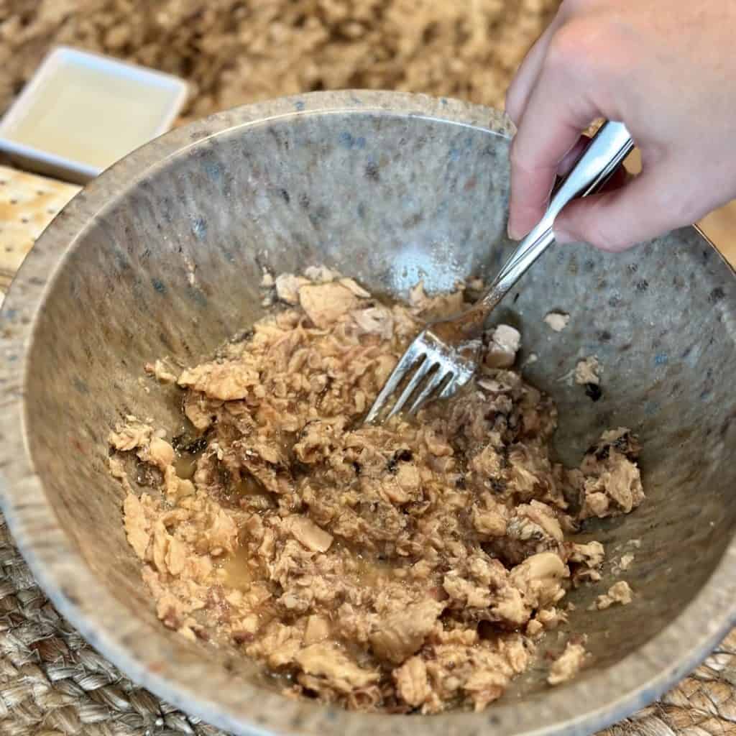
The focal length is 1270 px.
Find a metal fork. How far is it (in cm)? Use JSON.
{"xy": [464, 331], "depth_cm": 50.5}
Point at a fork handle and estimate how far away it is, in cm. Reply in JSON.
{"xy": [543, 233], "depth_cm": 46.0}
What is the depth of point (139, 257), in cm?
46.9
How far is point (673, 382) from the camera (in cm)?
47.6
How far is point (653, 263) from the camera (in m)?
0.482
